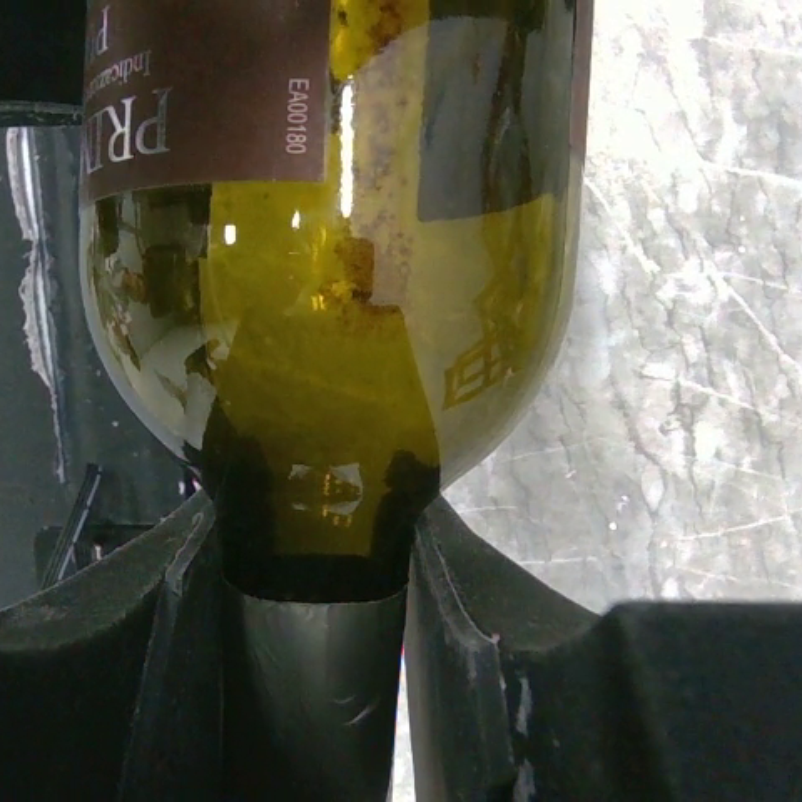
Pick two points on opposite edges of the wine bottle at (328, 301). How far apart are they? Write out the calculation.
True size ≈ 6.5 cm
Opposite edges: (89, 301), (568, 301)
Apparent size = 568 - 89 = 479 px
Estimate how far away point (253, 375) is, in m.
0.086
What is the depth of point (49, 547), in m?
0.342
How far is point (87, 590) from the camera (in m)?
0.085
